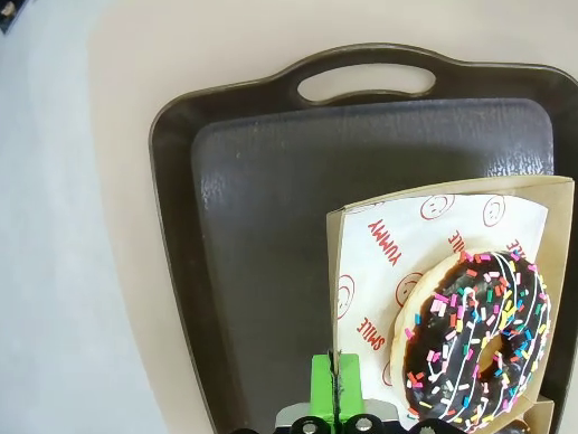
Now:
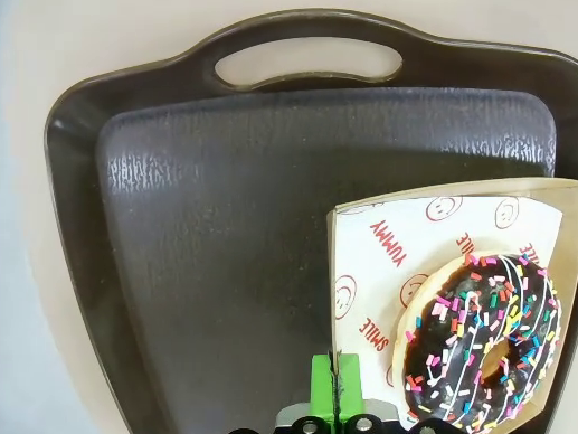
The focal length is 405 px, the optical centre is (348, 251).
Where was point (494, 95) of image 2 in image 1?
[504, 102]
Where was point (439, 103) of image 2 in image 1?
[464, 110]
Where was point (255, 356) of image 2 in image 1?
[324, 322]
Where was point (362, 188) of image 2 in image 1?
[410, 177]
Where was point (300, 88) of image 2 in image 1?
[360, 103]
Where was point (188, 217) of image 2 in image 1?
[271, 205]
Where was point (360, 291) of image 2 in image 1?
moved
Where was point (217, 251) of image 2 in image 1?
[295, 231]
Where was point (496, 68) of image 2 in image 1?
[504, 82]
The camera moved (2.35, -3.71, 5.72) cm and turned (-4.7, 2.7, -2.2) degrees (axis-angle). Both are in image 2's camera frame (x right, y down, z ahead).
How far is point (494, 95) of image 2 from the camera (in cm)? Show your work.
Same point in image 1: (504, 102)
Lens distortion: too large to triangulate
Estimated depth ~ 18.0 cm
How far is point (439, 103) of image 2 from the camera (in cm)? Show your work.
Same point in image 1: (464, 110)
Lens distortion: too large to triangulate
Estimated depth ~ 18.3 cm
